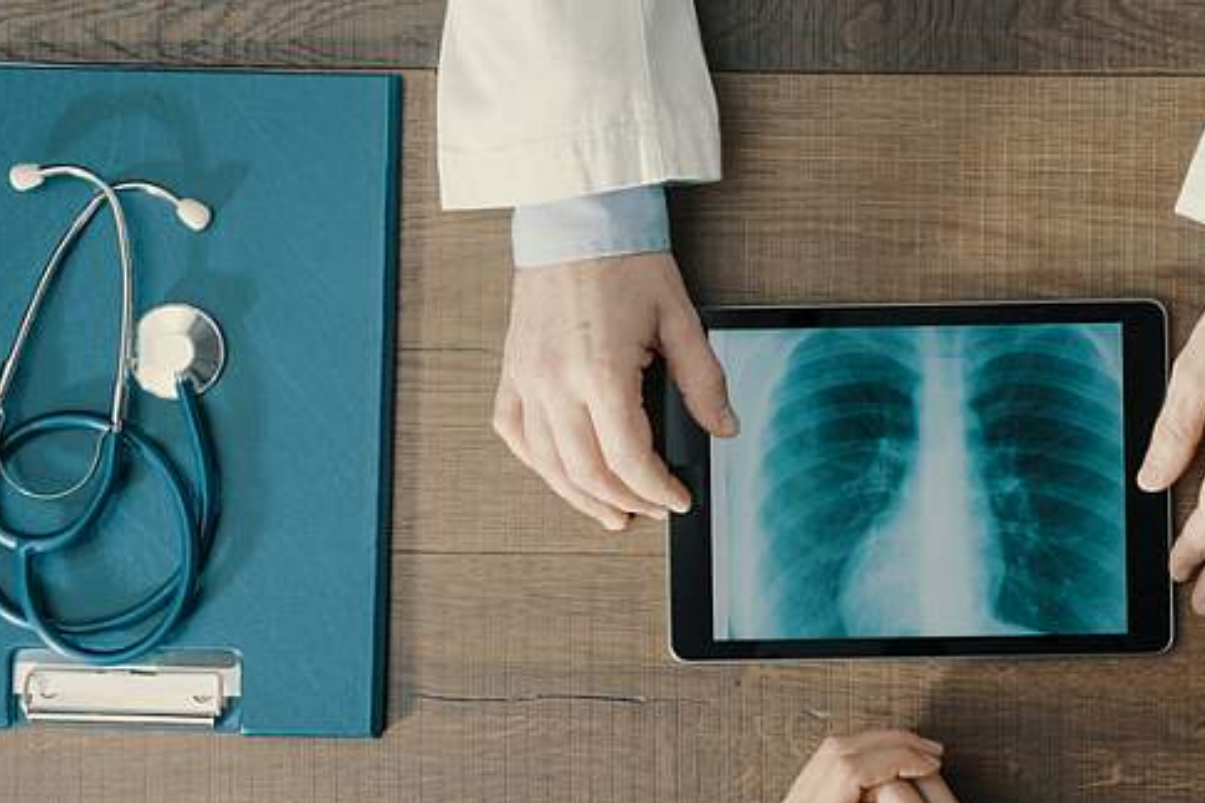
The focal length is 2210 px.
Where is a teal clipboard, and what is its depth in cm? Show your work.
Location: (257, 411)
Endpoints: (127, 73), (207, 724)
Size in pixels = √((207 - 127)² + (724 - 73)²) = 656 px
Actual size ≈ 31.4 cm
Depth = focal length · actual size / size in pixels = 2210 · 31.4 / 656 = 105.8 cm
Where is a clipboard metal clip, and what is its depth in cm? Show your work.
Location: (127, 689)
Endpoints: (11, 689), (242, 689)
Size in pixels = 242 - 11 = 231 px
Actual size ≈ 11.0 cm
Depth = focal length · actual size / size in pixels = 2210 · 11.0 / 231 = 105.2 cm
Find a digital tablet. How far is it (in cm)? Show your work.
Location: (925, 486)
Endpoints: (672, 520), (1139, 461)
Size in pixels = √((1139 - 672)² + (520 - 461)²) = 471 px
Actual size ≈ 22.5 cm
Depth = focal length · actual size / size in pixels = 2210 · 22.5 / 471 = 105.6 cm
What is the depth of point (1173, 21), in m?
1.075
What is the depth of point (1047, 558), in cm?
105.7
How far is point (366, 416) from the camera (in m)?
1.059
